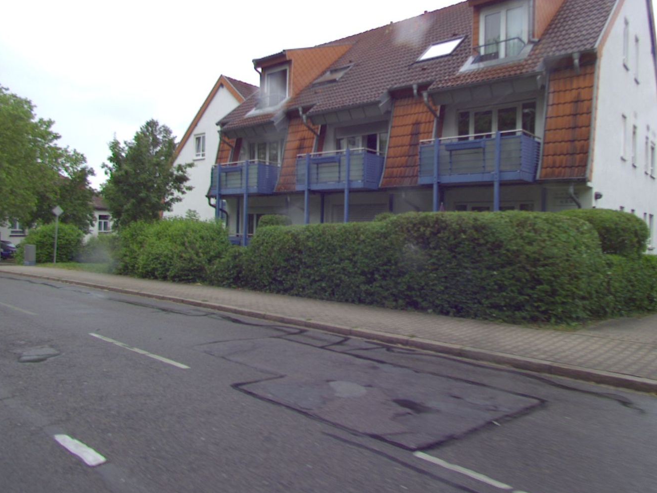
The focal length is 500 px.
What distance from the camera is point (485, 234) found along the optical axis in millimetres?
9103

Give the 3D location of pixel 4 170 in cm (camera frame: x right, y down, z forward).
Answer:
(-2281, -521, 3547)

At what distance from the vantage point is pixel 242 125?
20206mm

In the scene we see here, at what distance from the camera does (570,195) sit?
1192 cm

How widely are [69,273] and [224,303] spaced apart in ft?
46.0

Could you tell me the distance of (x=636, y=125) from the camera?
54.1 ft

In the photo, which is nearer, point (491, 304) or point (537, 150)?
point (491, 304)

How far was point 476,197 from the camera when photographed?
14.5 meters

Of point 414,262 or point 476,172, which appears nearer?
point 414,262

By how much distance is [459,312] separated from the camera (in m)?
9.63

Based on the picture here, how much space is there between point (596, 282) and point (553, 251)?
1171 mm

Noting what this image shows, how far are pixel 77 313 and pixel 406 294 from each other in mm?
6831

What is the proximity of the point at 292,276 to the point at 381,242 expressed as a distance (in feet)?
10.7

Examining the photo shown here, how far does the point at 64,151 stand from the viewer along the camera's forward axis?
38.0 meters

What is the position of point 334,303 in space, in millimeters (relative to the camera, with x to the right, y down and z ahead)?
(147, 1297, 11775)

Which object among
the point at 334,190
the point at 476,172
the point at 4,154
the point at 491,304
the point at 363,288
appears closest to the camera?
the point at 491,304

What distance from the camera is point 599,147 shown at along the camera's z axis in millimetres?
12688

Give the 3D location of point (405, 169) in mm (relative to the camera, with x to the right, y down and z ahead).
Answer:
(2369, -2297, 15255)

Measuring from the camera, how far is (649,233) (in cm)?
1086

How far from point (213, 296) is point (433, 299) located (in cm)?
650

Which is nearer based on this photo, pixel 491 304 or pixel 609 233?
pixel 491 304

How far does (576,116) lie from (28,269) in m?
26.3

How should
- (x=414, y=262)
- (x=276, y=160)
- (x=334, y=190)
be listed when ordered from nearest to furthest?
(x=414, y=262)
(x=334, y=190)
(x=276, y=160)
